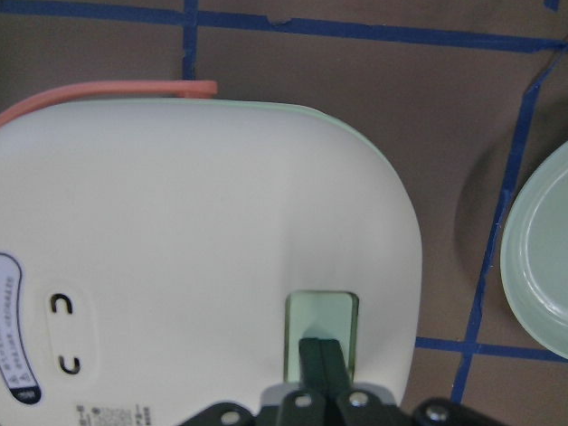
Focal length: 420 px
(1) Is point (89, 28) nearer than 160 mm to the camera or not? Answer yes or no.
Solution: no
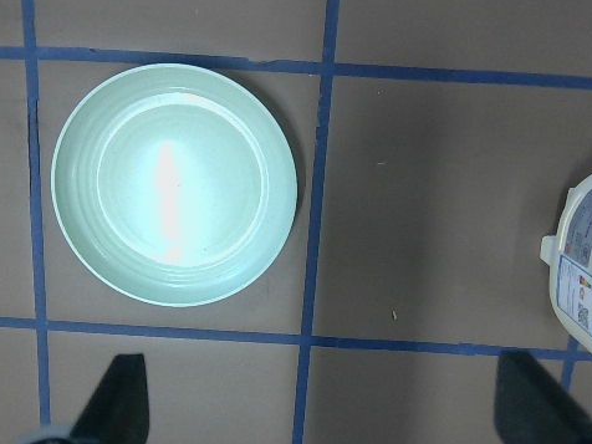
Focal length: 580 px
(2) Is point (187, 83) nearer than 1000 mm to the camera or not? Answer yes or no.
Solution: yes
